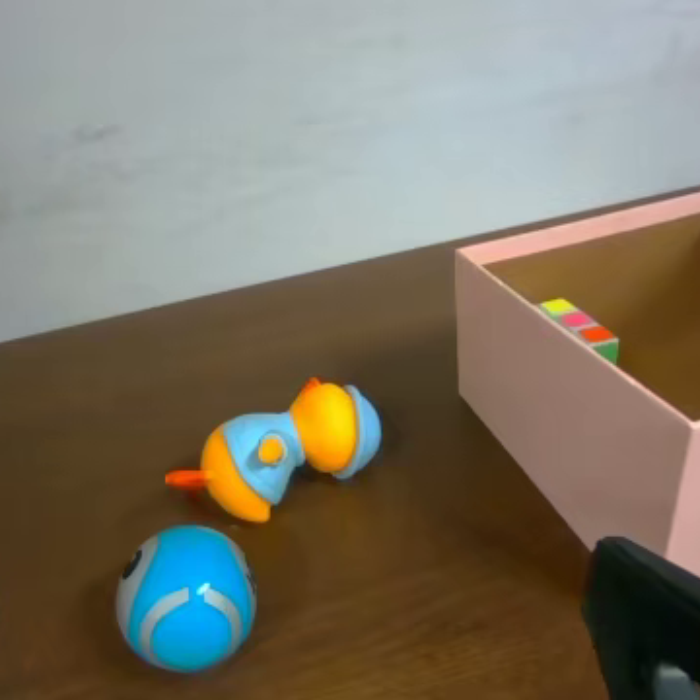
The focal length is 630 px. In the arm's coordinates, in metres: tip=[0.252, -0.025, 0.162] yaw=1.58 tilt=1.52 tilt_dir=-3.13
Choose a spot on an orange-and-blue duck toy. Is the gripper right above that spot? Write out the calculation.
Orange-and-blue duck toy: at (321, 436)
Spot straight below the gripper: below the picture
Error right in the picture ~ -0.003 m
Error up in the picture ~ 0.214 m
Picture right, in the arm's axes = (cos(yaw), sin(yaw)) = (cos(1.58), sin(1.58)) = (-0.009, 1.000)
Picture up, in the arm's axes = (-sin(yaw), cos(yaw)) = (-1.000, -0.009)
Move = error right * picture right + error up * picture up = -0.003 * (-0.009, 1.000) + 0.214 * (-1.000, -0.009) = (-0.214, -0.005) m
New position = tip + move = (0.252, -0.025) + (-0.214, -0.005) = (0.038, -0.030) m
Length of the move = sqrt((-0.214)**2 + (-0.005)**2) = 0.214 m
Lined up (within 0.02 m)? 0.214 >= 0.02, so no
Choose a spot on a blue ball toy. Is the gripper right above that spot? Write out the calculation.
Blue ball toy: at (187, 586)
Spot straight below the gripper: below the picture
Error right in the picture ~ -0.059 m
Error up in the picture ~ 0.107 m
Picture right, in the arm's axes = (cos(yaw), sin(yaw)) = (cos(1.58), sin(1.58)) = (-0.009, 1.000)
Picture up, in the arm's axes = (-sin(yaw), cos(yaw)) = (-1.000, -0.009)
Move = error right * picture right + error up * picture up = -0.059 * (-0.009, 1.000) + 0.107 * (-1.000, -0.009) = (-0.106, -0.060) m
New position = tip + move = (0.252, -0.025) + (-0.106, -0.060) = (0.146, -0.085) m
Length of the move = sqrt((-0.106)**2 + (-0.060)**2) = 0.122 m
Lined up (within 0.02 m)? 0.122 >= 0.02, so no
